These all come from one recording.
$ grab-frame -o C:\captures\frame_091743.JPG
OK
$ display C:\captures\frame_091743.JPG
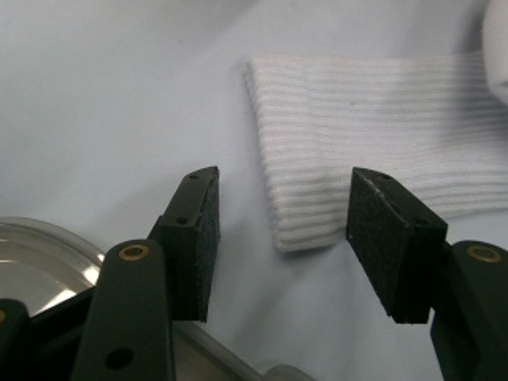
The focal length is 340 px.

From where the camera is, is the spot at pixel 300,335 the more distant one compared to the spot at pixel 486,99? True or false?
False.
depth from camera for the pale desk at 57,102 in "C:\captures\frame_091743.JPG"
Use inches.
4.5 in.
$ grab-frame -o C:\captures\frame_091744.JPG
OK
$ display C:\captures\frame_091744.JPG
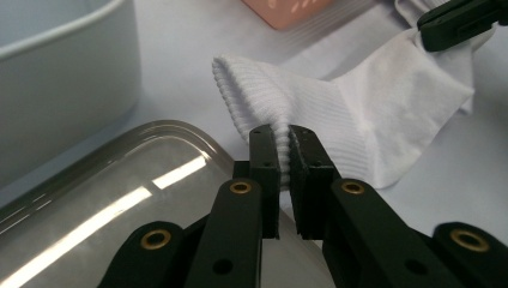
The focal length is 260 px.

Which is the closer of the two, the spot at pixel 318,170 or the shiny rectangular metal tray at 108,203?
The spot at pixel 318,170.
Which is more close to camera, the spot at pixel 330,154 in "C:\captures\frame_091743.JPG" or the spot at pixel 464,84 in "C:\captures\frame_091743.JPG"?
The spot at pixel 330,154 in "C:\captures\frame_091743.JPG".
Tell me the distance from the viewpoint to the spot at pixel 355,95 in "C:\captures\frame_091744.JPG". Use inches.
7.4 in.
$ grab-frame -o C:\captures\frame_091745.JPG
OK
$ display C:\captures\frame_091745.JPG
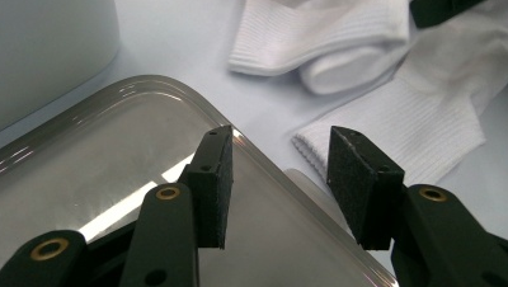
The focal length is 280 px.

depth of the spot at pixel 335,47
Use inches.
6.3 in.
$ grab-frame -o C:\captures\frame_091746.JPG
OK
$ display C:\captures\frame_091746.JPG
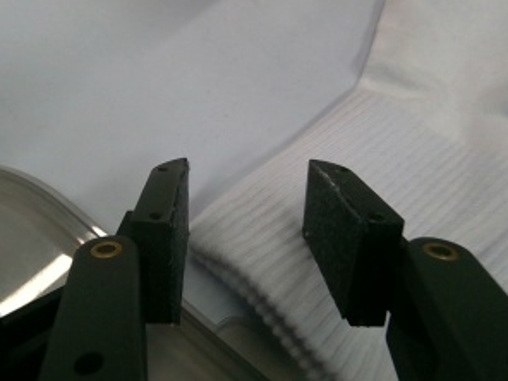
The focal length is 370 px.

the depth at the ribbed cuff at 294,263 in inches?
4.0 in.
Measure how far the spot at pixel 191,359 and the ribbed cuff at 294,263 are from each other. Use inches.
1.5 in.
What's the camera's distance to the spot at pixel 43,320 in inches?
2.3 in.
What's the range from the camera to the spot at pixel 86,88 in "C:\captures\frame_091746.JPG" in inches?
4.9 in.
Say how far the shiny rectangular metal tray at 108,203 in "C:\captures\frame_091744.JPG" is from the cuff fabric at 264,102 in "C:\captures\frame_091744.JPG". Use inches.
3.8 in.
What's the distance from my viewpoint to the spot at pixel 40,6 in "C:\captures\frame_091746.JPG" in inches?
5.2 in.
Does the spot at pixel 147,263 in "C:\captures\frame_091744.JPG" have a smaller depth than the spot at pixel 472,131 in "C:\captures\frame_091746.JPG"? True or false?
True.
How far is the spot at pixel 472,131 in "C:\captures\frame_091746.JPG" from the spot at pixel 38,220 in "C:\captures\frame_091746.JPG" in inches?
6.2 in.
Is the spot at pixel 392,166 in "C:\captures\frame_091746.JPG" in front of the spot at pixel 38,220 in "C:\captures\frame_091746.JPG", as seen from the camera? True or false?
False.
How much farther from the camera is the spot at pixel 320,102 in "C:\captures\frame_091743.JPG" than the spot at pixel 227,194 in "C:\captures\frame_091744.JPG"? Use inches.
2.3 in.
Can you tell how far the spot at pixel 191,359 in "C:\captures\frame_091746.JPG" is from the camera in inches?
4.0 in.
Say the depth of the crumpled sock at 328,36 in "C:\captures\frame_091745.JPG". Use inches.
6.3 in.
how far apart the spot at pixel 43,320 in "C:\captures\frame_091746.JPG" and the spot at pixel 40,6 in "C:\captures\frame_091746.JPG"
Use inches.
4.9 in.
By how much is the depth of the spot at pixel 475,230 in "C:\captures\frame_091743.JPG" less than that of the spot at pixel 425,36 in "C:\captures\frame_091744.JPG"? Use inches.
2.7 in.
